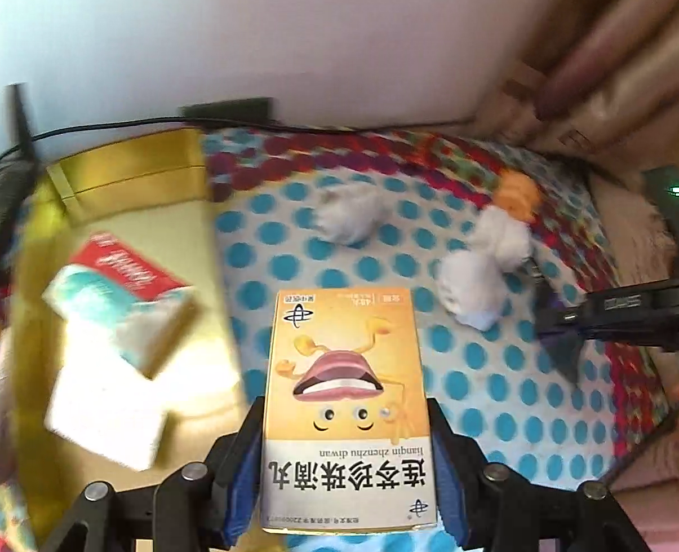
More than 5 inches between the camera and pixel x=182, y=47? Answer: Yes.
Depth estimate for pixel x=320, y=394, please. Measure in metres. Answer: 0.103 metres, roughly.
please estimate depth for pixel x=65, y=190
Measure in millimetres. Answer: Approximately 249 millimetres.
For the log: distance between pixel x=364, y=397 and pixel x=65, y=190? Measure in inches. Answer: Around 13.1 inches.
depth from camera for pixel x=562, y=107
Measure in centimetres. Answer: I'd estimate 37.5 centimetres.
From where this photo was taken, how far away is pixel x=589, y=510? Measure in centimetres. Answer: 4.7 centimetres from the camera.
